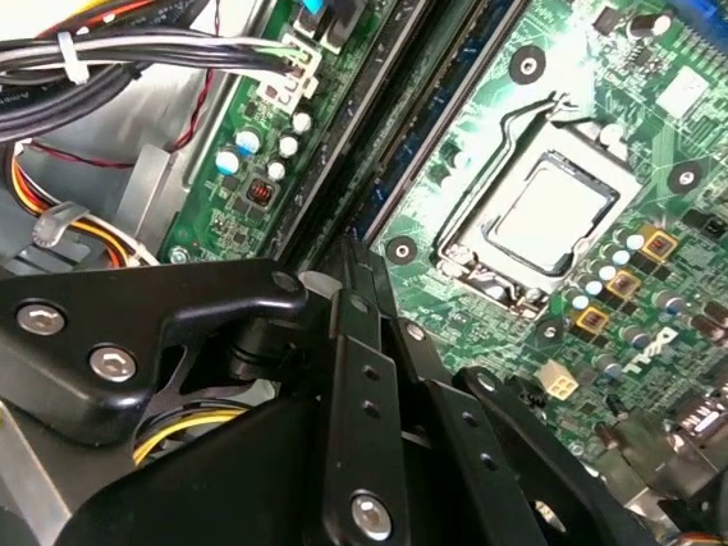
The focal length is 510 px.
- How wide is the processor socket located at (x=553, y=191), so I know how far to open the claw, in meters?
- Roughly 0.052 m.
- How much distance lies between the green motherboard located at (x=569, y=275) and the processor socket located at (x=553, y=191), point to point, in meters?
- The distance is about 0.037 m.
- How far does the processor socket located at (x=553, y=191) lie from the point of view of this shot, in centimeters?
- I'd say 18.0 cm.
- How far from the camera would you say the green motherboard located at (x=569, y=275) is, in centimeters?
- Depth: 19.7 cm.
